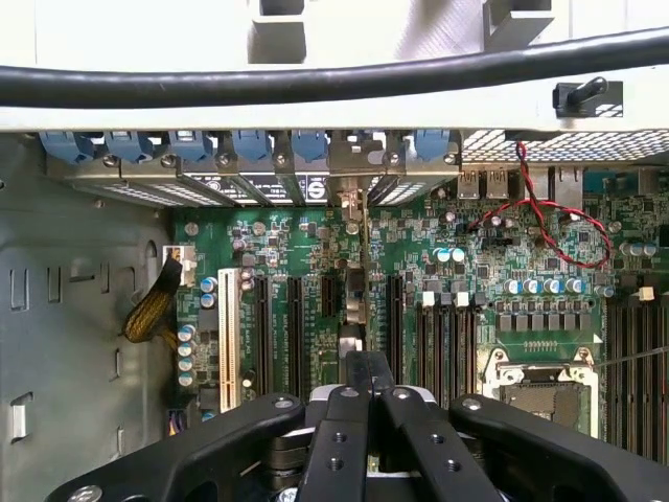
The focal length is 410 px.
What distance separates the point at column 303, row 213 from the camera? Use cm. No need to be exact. 26
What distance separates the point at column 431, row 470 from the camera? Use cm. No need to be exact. 8
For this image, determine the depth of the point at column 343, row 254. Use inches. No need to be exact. 10
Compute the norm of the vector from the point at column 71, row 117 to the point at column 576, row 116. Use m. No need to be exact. 0.13
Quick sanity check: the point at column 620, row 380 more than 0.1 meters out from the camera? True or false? true
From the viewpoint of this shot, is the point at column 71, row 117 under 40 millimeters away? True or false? false
